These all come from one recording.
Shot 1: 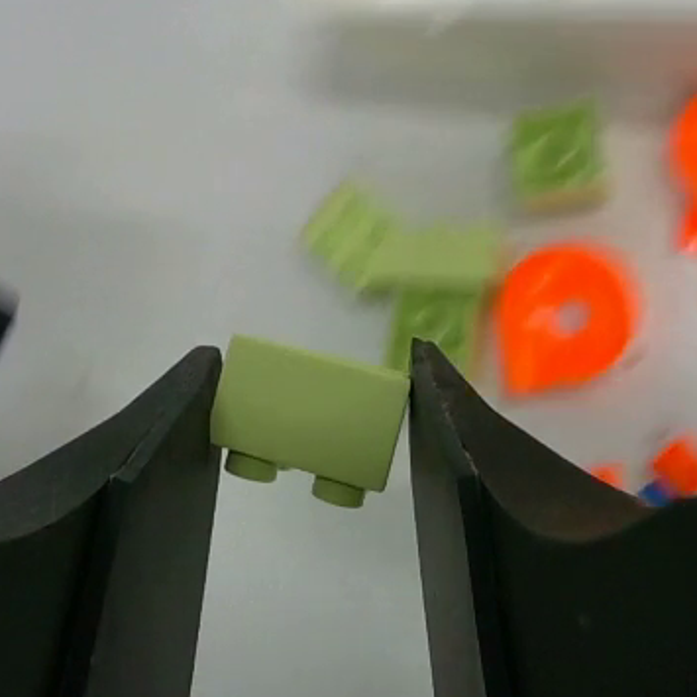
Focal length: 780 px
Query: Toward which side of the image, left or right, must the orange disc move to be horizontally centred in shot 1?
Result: left
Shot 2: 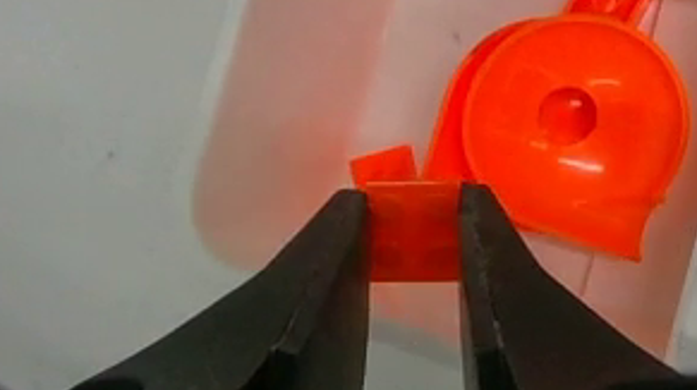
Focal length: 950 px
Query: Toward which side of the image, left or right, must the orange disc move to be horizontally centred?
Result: left
